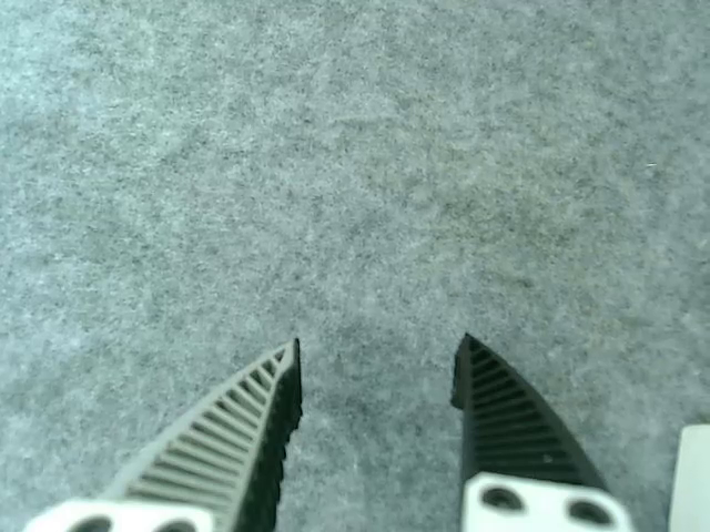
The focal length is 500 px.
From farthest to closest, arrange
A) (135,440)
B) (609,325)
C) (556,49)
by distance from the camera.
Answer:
1. (556,49)
2. (609,325)
3. (135,440)

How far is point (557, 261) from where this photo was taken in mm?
187

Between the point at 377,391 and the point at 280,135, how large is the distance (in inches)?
4.01

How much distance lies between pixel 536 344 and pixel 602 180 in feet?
0.241

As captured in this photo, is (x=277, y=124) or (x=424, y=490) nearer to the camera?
(x=424, y=490)

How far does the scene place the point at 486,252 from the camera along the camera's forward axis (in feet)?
0.610

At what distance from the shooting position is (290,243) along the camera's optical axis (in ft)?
0.591

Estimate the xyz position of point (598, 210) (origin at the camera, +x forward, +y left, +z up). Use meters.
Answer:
(0.195, -0.095, 0.021)

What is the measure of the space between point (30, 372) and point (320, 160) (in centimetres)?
12.1

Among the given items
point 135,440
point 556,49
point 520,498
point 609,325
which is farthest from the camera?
point 556,49

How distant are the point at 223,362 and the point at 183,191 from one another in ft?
0.210

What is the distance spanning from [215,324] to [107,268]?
42 millimetres

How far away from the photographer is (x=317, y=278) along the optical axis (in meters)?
0.177

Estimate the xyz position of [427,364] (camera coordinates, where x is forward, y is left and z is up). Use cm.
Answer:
(17.3, -2.6, -3.4)

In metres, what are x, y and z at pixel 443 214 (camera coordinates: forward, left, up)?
(0.188, -0.034, 0.019)

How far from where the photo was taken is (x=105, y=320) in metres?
0.168

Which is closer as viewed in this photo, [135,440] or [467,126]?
[135,440]

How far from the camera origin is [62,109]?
0.187m

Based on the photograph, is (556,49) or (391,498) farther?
(556,49)

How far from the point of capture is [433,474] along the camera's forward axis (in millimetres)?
163

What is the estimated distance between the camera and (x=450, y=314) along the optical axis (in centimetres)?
17.8

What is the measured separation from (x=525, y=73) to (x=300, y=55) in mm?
93

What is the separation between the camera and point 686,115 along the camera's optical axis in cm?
21.1
